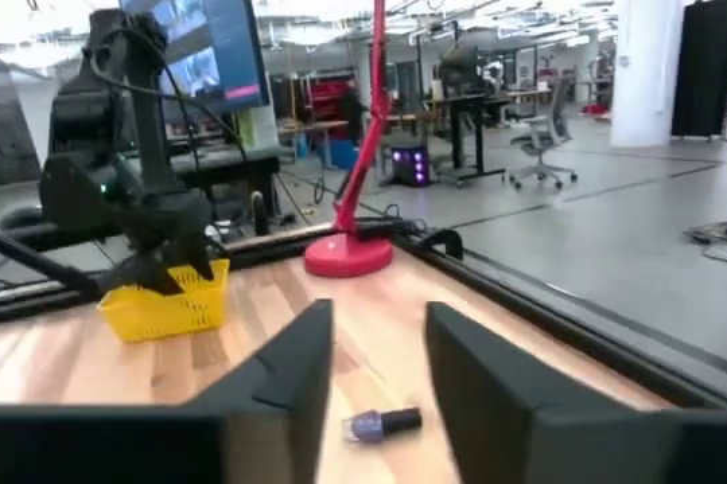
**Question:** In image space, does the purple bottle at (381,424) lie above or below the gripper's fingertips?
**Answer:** The purple bottle at (381,424) appears below the gripper's fingertips in the image.

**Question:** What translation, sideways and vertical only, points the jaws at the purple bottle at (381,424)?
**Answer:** Adjust 2.3 cm right and 19.6 cm down.

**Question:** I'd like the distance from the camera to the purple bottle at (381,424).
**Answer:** Close to 34.1 cm.

